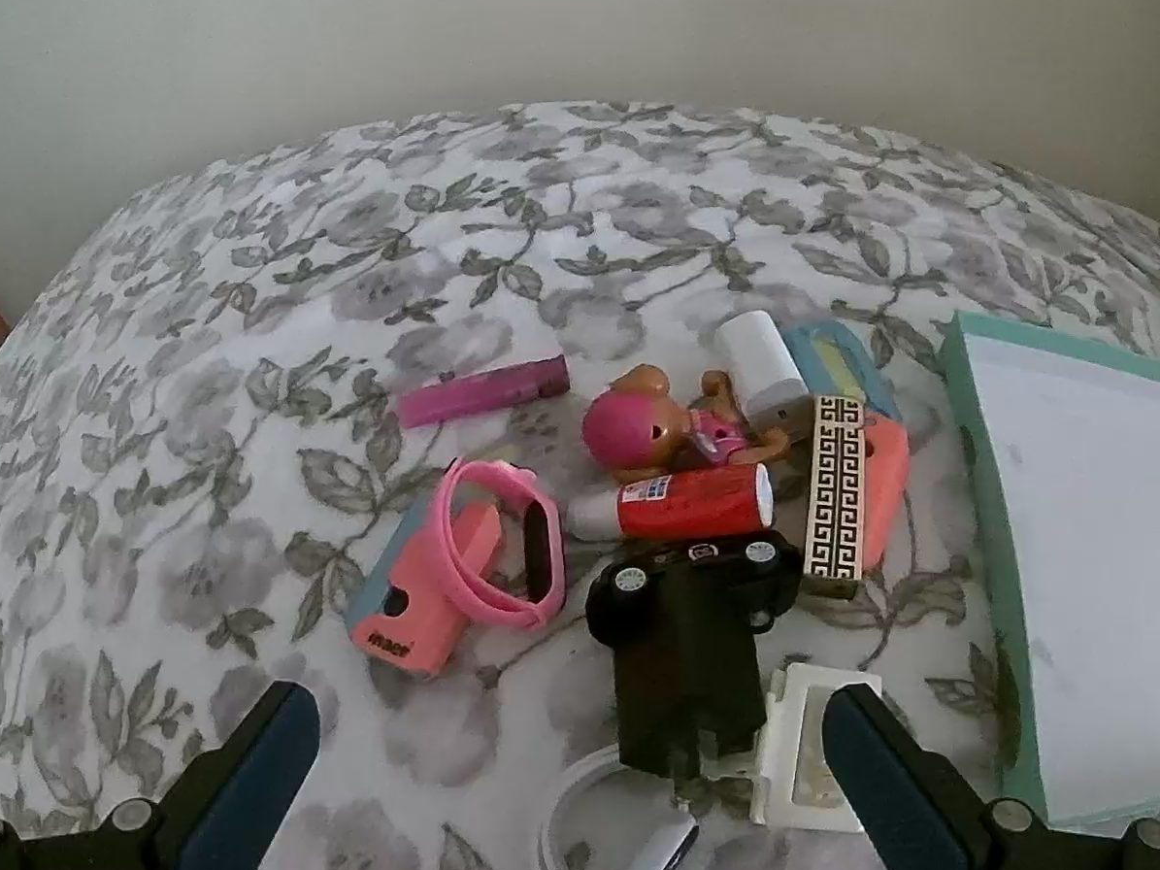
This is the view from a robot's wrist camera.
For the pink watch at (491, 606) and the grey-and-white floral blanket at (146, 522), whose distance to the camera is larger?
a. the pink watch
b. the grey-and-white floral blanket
b. the grey-and-white floral blanket
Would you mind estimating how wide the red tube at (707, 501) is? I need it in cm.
2.2 cm.
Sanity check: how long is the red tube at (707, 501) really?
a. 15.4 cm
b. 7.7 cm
b. 7.7 cm
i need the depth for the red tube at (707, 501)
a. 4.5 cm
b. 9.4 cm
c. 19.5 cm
c. 19.5 cm
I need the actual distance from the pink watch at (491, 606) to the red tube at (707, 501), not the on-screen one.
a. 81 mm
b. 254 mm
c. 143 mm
a. 81 mm
